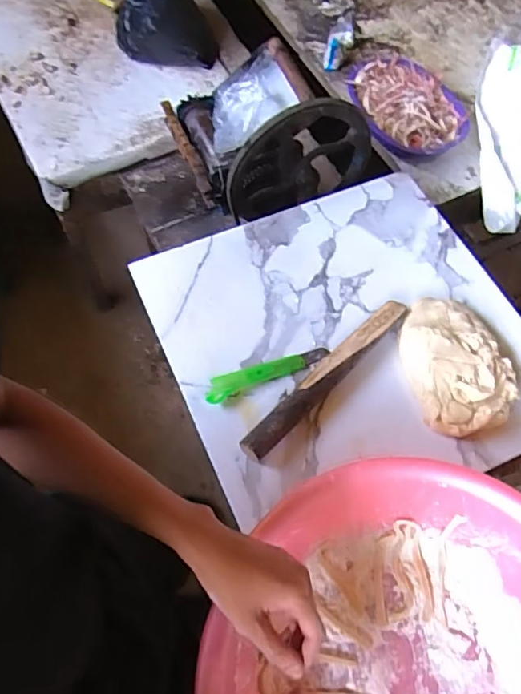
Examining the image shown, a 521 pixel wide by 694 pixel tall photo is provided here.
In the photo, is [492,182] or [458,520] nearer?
[458,520]

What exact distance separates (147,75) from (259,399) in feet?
3.37

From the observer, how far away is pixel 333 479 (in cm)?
52.7

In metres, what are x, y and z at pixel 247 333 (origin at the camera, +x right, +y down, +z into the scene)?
(-0.018, -0.015, 0.727)

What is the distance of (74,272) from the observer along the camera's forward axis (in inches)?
66.05

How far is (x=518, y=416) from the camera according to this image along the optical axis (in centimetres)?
67.5

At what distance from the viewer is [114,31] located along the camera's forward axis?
1.34 meters

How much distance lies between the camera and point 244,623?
416 millimetres

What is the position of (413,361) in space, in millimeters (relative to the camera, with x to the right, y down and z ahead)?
(200, 22, 670)

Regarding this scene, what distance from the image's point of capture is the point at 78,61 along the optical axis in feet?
4.33

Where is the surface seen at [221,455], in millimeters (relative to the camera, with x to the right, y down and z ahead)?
(-49, 141, 649)

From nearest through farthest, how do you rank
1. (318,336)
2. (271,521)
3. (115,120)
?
(271,521) < (318,336) < (115,120)

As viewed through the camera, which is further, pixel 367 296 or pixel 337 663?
pixel 367 296

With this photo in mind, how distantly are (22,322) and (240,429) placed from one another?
128.1cm

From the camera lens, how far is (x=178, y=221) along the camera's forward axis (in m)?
1.10

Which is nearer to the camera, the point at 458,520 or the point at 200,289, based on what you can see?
the point at 458,520

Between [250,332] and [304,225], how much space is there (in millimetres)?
209

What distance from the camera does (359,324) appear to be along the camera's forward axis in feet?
2.41

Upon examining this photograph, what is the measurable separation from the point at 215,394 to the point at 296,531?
21.2 cm

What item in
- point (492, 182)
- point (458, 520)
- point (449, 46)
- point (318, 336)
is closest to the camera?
point (458, 520)

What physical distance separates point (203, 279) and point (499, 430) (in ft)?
1.51

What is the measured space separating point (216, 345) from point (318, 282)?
182mm

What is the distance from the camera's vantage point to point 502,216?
1.07 meters
